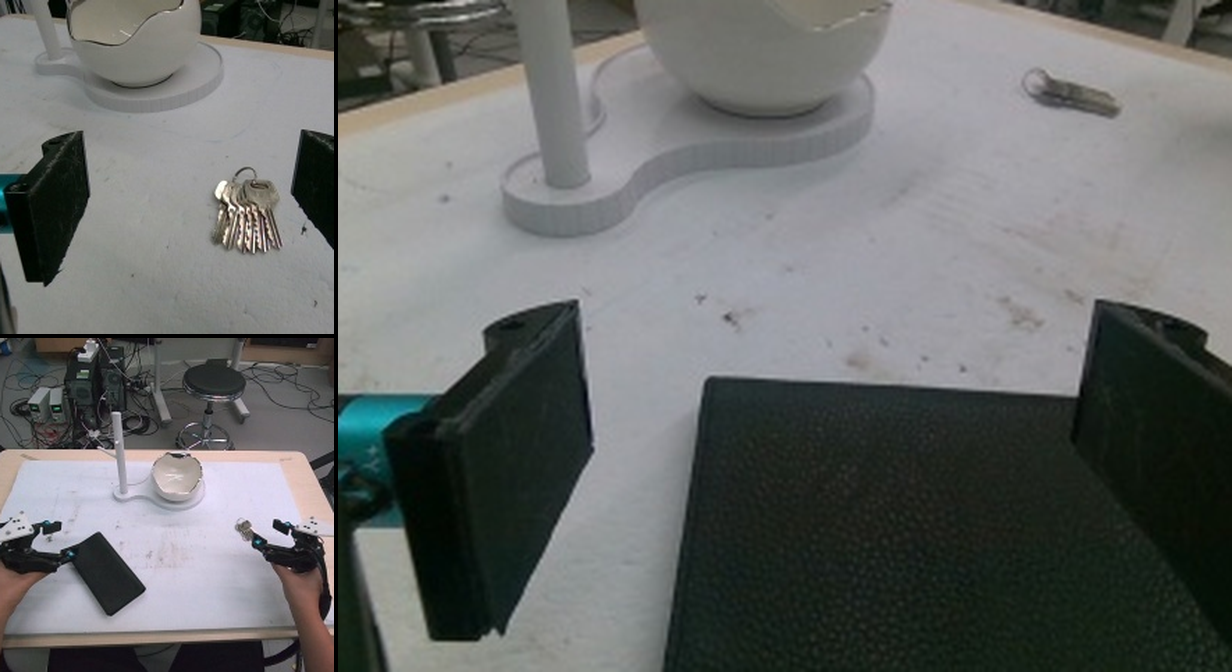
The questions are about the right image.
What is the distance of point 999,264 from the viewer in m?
0.30

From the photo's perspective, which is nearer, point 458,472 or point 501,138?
point 458,472

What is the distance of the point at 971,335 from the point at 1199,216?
0.18 meters

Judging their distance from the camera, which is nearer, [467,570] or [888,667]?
[467,570]

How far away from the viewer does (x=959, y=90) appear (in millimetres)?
449

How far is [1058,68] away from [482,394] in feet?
1.74

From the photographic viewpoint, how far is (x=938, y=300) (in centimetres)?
27.2

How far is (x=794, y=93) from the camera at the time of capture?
33.5 centimetres

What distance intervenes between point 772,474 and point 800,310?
9.4 cm

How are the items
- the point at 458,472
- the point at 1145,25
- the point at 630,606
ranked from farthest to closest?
1. the point at 1145,25
2. the point at 630,606
3. the point at 458,472

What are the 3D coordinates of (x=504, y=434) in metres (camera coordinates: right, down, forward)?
(-0.033, 0.012, 0.078)

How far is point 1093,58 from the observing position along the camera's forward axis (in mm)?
519

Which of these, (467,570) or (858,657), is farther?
(858,657)

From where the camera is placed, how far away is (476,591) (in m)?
0.07

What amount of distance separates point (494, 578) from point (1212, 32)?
3.11 metres

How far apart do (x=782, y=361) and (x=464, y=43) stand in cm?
225.4

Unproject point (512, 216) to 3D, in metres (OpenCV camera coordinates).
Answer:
(-0.120, -0.053, 0.289)

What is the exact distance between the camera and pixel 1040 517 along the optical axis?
0.18 meters

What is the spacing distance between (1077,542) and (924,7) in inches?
21.66

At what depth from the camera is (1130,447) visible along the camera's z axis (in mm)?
95

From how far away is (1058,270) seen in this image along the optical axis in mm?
297

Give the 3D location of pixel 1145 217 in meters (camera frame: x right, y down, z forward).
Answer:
(0.182, -0.060, 0.337)

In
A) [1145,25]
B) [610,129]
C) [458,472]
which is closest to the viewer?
[458,472]
